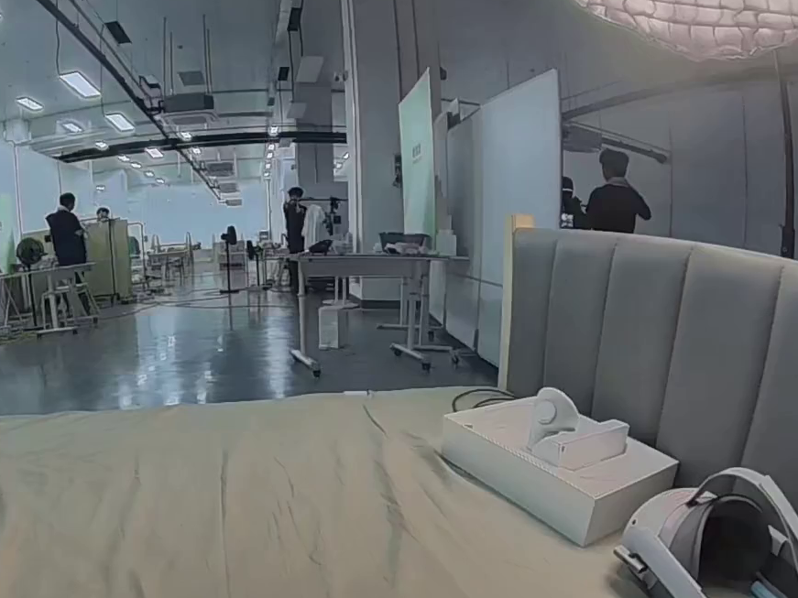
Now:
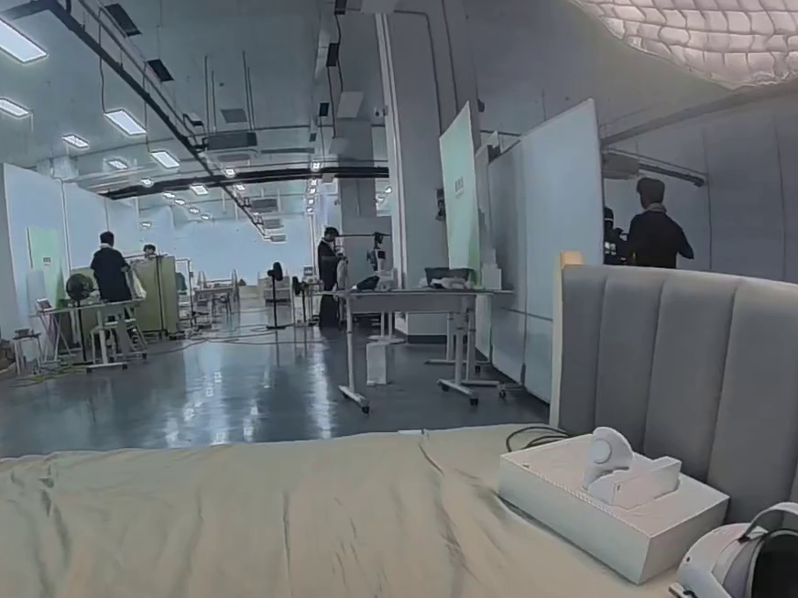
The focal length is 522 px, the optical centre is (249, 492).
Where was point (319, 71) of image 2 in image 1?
[280, 36]
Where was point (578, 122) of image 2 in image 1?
[540, 92]
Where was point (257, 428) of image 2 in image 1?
[210, 391]
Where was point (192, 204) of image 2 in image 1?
[147, 168]
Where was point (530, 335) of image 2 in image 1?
[483, 301]
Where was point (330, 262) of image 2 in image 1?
[285, 226]
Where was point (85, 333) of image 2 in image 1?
[36, 298]
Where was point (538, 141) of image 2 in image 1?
[497, 110]
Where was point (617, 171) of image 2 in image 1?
[579, 144]
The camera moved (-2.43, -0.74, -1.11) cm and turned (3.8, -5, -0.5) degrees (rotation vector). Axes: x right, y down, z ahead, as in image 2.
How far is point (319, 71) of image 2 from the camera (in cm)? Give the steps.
Match in image 1: (280, 36)
Lens distortion: too large to triangulate
Estimated depth ≈ 569.0 cm
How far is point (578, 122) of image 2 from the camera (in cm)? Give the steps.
Match in image 1: (540, 92)
Lens distortion: too large to triangulate
Estimated depth ≈ 188.2 cm
